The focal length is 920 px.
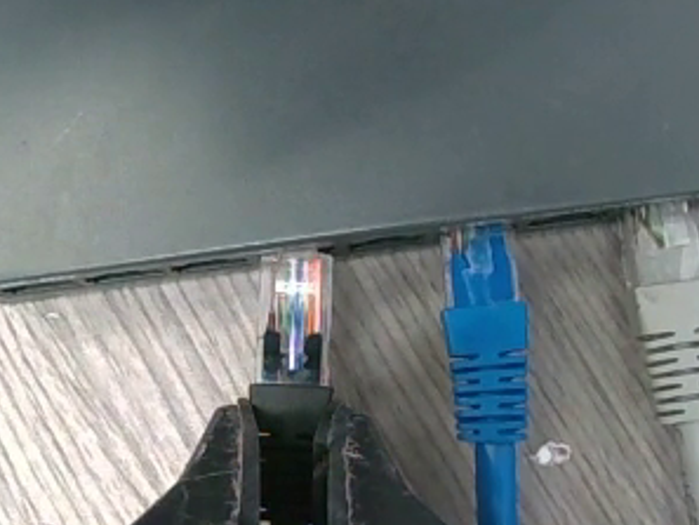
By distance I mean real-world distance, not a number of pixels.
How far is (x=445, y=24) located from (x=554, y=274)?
0.047m

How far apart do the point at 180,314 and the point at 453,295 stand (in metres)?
0.050

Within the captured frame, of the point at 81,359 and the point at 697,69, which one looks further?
the point at 81,359

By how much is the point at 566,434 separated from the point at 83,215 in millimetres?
87

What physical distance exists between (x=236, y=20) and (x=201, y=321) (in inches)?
2.05

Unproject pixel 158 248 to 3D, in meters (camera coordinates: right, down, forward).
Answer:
(-0.029, -0.002, 0.140)

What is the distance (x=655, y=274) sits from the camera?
14.4 cm

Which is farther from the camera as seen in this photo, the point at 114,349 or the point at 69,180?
the point at 114,349

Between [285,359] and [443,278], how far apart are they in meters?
0.034

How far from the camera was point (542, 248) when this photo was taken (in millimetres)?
162

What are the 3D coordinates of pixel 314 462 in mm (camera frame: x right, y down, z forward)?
(-5, 29, 131)

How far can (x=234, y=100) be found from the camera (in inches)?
5.62

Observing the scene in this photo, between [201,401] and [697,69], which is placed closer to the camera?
[697,69]

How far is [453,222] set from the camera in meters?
0.140

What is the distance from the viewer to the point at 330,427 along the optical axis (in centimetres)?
13.1

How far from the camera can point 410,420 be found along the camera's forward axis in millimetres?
159

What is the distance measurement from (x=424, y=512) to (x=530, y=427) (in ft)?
0.213

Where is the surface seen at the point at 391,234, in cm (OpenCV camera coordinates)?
(0.6, -0.4, 14.3)

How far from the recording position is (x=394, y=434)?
15.9cm

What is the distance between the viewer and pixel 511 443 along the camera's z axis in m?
0.144

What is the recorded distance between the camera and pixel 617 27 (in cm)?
14.1
